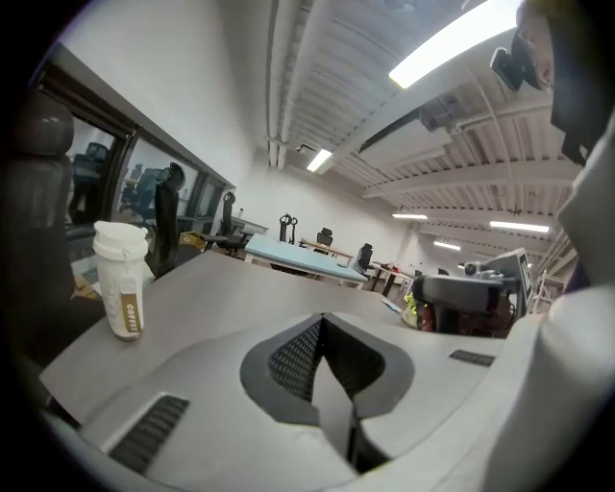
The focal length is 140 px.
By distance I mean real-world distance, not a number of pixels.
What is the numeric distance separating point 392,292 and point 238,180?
5.34 meters

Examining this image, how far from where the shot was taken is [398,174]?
9.847 ft

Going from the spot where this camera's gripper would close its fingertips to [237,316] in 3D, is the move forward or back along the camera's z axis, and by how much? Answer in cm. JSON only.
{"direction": "forward", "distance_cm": 22.4}

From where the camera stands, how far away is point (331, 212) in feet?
14.83

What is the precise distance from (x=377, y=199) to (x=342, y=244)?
2.09m

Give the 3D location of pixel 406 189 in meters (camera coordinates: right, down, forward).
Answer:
(2.008, -1.148, 2.927)

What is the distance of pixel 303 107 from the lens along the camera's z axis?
1945mm

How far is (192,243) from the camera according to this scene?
1821mm

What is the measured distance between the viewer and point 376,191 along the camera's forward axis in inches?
158.21

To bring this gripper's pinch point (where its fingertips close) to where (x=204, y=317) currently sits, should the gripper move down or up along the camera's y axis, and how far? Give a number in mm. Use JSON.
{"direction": "down", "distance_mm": 134}

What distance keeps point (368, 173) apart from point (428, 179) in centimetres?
157.5

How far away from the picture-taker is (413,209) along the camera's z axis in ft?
14.75

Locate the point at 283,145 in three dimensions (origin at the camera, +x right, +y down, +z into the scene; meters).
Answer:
(-0.663, -1.788, 2.419)

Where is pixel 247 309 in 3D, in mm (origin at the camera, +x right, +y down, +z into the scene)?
(-211, 208, 379)

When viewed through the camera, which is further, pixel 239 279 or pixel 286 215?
pixel 286 215

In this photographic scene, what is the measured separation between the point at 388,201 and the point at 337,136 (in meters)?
3.30

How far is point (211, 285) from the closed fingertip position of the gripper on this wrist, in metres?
0.48

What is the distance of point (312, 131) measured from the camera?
8.485 ft

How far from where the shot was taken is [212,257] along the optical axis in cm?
60.9

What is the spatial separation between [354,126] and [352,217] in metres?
3.00

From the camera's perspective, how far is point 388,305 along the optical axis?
84.2cm

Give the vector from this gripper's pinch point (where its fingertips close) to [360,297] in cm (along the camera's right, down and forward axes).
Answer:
(25.7, 31.2, 75.4)

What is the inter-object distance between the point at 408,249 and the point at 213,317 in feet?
21.08

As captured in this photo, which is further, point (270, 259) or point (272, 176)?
point (272, 176)

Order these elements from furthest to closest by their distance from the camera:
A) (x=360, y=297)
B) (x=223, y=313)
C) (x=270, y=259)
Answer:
(x=270, y=259) > (x=360, y=297) > (x=223, y=313)

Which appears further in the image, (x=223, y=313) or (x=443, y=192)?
(x=443, y=192)

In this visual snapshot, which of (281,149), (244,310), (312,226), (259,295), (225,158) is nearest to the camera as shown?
(244,310)
